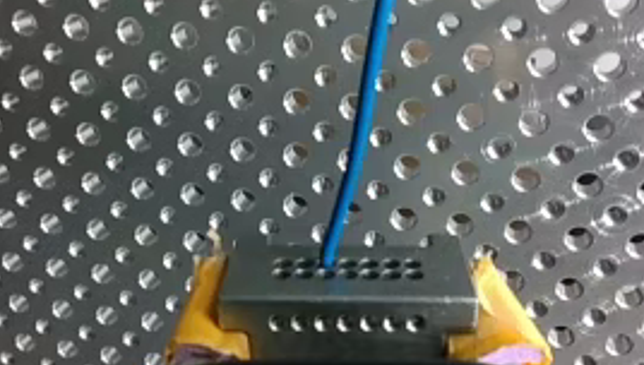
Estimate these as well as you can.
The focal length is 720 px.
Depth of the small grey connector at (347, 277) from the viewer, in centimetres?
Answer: ~12.1 centimetres.
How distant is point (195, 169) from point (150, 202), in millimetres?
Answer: ~25 millimetres.
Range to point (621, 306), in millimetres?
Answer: ~254 millimetres.
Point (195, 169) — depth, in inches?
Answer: ~10.6 inches.
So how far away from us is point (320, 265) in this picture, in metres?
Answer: ~0.124 metres.
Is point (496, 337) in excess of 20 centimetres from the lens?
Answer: Nope.
